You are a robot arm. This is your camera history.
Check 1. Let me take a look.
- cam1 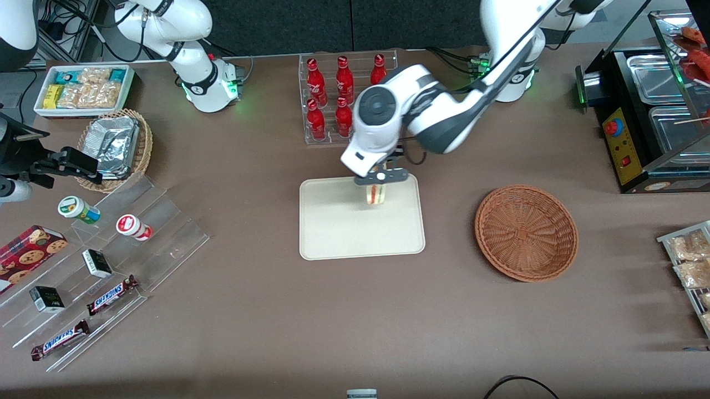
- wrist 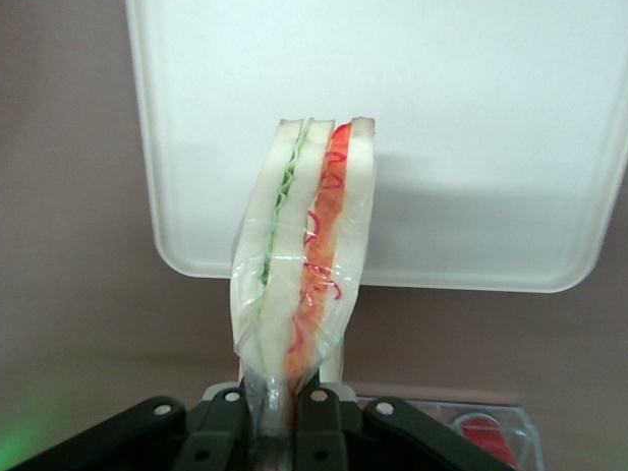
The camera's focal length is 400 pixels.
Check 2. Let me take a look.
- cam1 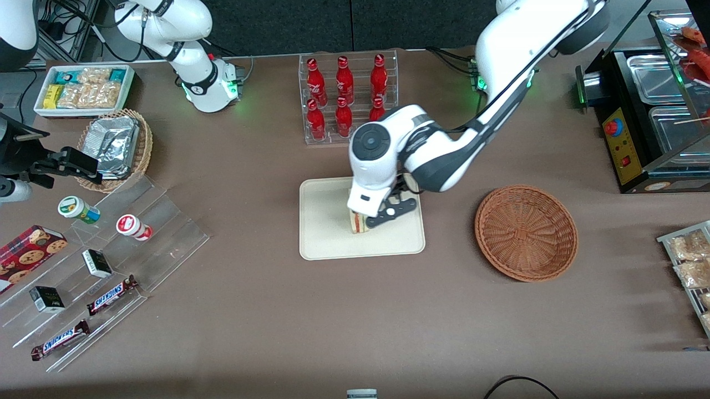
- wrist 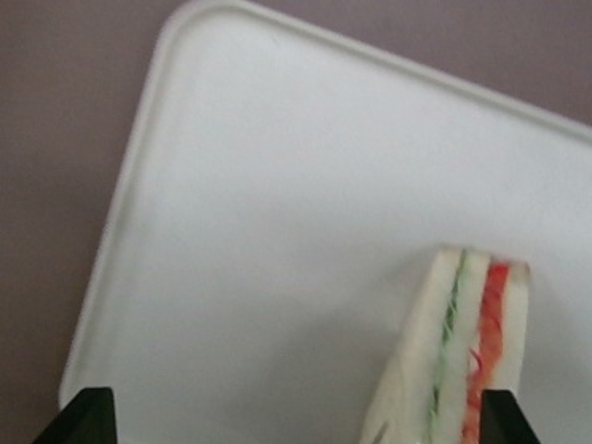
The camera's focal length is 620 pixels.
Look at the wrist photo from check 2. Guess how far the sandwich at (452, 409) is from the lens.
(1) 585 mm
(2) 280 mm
2
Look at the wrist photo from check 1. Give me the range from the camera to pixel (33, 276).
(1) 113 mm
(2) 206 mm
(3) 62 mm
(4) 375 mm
4
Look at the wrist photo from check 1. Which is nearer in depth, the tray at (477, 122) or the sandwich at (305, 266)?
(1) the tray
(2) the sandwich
2
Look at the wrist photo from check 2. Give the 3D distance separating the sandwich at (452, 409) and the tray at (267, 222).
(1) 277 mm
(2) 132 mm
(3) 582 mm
2
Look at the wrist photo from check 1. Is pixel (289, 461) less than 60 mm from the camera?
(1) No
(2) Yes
1
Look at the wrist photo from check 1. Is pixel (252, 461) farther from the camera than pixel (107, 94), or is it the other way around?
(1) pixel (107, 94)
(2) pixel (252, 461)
1
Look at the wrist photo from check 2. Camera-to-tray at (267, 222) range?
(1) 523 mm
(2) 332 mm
2
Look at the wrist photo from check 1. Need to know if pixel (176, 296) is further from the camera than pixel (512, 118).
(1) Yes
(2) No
1
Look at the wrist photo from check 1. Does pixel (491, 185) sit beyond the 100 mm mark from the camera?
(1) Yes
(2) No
1
